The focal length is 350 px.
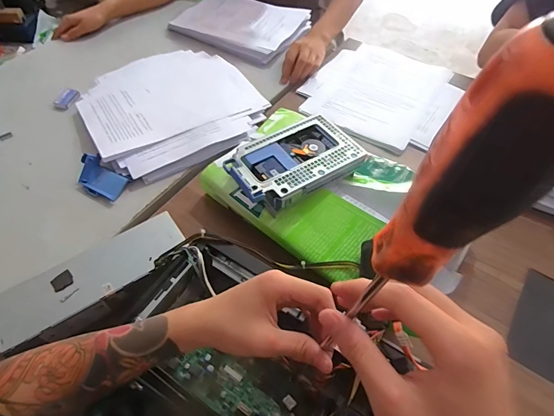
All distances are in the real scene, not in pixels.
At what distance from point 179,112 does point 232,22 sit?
1.188 feet

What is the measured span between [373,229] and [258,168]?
17.5cm

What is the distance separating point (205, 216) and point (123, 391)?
27.6 cm

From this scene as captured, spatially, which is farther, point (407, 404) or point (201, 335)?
point (201, 335)

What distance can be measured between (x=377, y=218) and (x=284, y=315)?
198 millimetres

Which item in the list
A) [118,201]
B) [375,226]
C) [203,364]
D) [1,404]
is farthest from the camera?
[118,201]

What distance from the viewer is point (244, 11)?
0.918 m

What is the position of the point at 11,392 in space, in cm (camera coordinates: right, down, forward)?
(-22.1, 15.3, 27.1)

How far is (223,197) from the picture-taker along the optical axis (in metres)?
0.532

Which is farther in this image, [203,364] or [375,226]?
[375,226]

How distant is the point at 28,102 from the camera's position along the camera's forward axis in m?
0.760

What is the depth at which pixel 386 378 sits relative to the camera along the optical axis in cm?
20.3

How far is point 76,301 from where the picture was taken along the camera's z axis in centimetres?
41.1

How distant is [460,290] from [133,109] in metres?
0.637

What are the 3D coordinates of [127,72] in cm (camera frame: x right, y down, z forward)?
(-33.2, -30.1, 75.0)

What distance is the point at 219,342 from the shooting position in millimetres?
288

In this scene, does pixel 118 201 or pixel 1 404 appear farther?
pixel 118 201

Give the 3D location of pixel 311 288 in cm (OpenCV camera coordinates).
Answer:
(2.8, 6.7, 29.9)

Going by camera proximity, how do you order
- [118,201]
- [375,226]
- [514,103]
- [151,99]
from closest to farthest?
[514,103] → [375,226] → [118,201] → [151,99]

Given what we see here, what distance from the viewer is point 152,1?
97.7 cm

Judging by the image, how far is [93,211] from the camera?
1.819ft

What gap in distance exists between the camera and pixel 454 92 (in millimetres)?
801

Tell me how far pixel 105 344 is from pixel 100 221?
1.007ft
